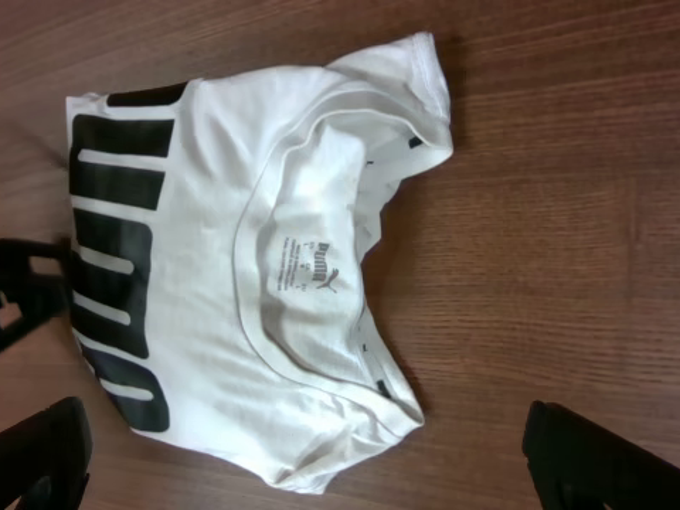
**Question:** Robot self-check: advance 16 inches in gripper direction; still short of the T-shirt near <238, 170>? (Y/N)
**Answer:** N

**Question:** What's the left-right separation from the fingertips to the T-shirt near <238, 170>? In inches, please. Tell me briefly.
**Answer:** 1.7 inches to the left.

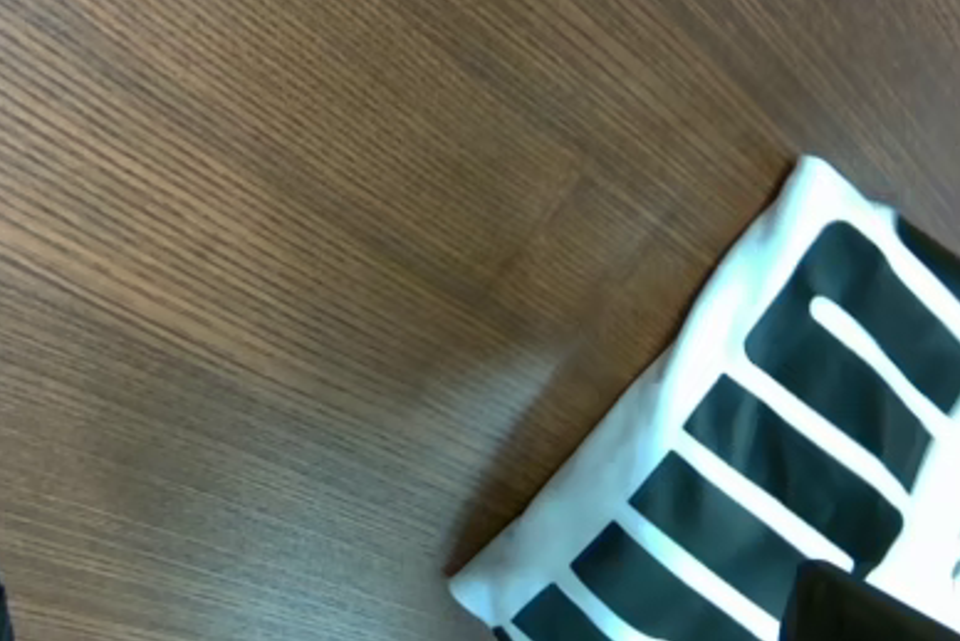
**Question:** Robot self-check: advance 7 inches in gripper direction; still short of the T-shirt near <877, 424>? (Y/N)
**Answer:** N

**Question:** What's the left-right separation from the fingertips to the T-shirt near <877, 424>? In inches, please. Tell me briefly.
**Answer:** 5.7 inches to the right.

